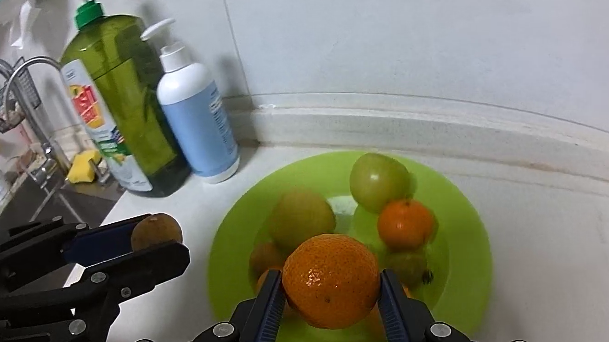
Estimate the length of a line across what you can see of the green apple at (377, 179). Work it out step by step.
Real size ≈ 4.8 cm
Endpoints: (352, 194), (403, 165)
Size in the image = √((403 - 352)² + (194 - 165)²) = 59 px
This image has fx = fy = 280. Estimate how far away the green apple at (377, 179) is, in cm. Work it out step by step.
Depth = focal length × real size / size in the image = 280 × 4.8 / 59 = 22.8 cm
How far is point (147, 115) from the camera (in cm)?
24.1
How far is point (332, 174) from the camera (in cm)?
27.1
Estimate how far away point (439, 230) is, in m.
0.22
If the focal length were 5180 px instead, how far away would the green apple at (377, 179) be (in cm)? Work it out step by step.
Depth = focal length × real size / size in the image = 5180 × 4.8 / 59 = 421.4 cm
